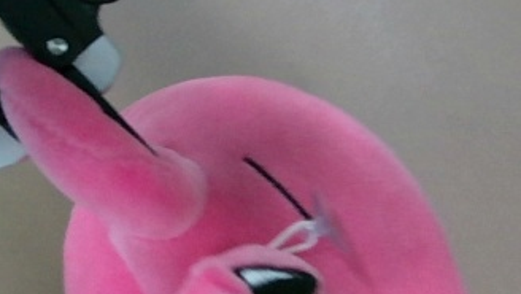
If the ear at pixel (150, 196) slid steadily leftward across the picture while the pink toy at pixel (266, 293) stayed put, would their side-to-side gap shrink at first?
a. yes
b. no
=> b. no
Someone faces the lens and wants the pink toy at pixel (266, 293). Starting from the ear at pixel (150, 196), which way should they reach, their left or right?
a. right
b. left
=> b. left
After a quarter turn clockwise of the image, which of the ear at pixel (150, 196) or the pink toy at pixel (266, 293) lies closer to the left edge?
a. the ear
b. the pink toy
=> b. the pink toy
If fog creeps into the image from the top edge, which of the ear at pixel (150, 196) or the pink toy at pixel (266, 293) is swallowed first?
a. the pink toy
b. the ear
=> b. the ear
